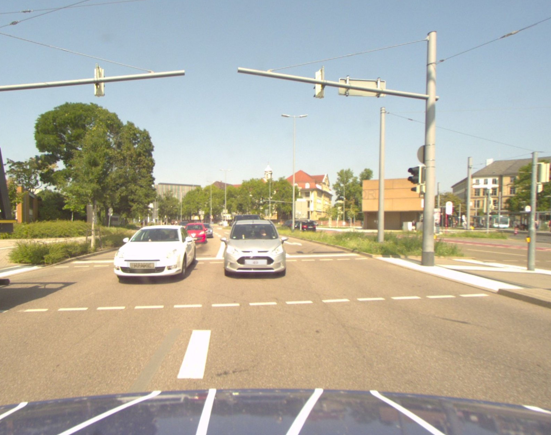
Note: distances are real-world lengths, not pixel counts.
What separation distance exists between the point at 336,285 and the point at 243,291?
242cm

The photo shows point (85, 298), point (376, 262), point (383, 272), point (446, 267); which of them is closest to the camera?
point (85, 298)

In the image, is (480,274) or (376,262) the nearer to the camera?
(480,274)

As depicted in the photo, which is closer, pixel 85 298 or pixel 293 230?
pixel 85 298

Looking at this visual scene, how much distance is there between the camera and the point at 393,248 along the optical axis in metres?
14.6

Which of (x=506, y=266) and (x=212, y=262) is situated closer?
(x=212, y=262)

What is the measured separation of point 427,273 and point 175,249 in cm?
734

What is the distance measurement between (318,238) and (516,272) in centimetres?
1168

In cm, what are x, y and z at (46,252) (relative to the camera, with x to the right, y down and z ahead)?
(-889, 135, 1068)

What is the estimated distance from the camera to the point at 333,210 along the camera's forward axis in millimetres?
67971

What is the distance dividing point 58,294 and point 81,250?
7.39 m

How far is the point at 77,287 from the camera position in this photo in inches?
285

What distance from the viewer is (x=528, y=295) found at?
7660 mm

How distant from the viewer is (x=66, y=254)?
11917mm

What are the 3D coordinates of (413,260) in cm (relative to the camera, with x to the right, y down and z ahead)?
(513, 170, 1342)

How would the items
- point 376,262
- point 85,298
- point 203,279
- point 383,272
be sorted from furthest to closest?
point 376,262 > point 383,272 > point 203,279 > point 85,298

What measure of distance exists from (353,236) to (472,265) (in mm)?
7599

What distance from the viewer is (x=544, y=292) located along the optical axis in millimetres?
8306

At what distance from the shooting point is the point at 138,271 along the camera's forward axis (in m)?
7.05

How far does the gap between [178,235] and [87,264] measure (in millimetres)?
5555

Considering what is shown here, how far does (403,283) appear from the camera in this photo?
8781 millimetres

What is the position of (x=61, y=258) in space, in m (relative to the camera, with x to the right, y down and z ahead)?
(-8.36, 1.57, 10.82)

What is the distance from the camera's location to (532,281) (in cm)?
961
